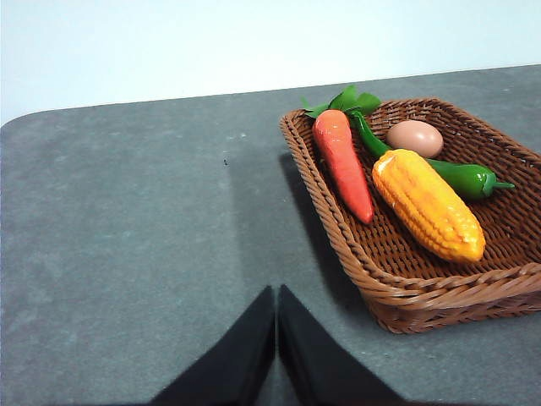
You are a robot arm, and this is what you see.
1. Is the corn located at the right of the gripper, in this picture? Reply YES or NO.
YES
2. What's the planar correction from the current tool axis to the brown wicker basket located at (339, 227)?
1.6 inches to the right, 1.2 inches down
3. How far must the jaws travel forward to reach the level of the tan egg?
11.7 inches
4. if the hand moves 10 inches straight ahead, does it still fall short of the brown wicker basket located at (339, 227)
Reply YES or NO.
NO
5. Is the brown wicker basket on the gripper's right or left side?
Right
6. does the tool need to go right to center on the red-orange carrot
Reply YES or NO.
YES
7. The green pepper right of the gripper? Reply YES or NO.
YES
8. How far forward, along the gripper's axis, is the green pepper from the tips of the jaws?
8.9 inches
